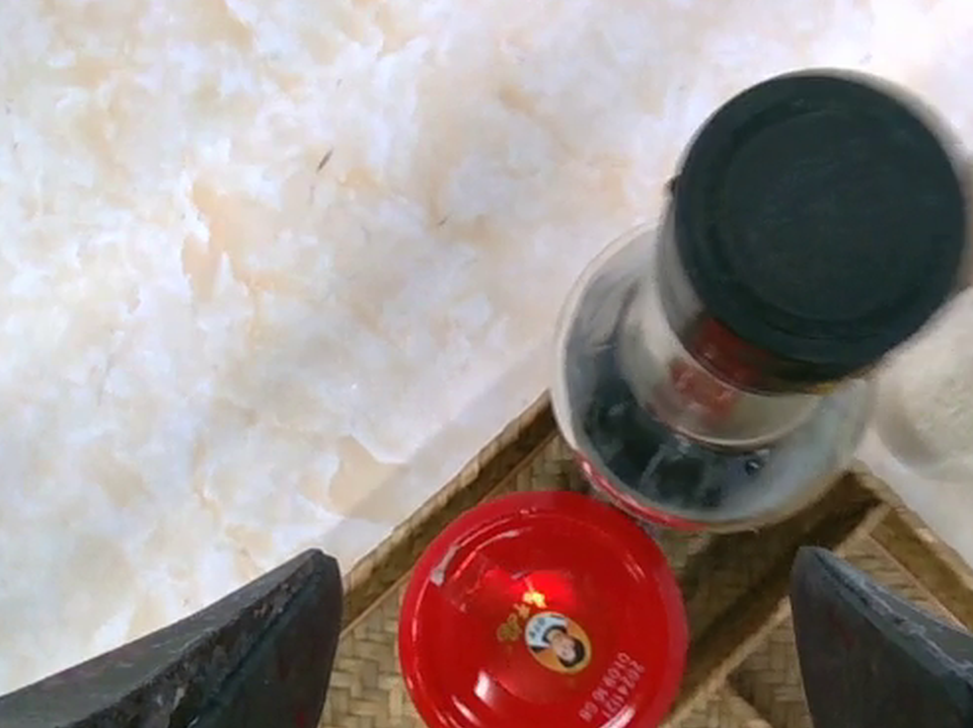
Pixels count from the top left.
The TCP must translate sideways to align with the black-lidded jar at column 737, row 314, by 1.9 centimetres to the right.
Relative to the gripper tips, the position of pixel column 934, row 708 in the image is lower.
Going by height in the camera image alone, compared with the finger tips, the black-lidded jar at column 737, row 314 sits higher.
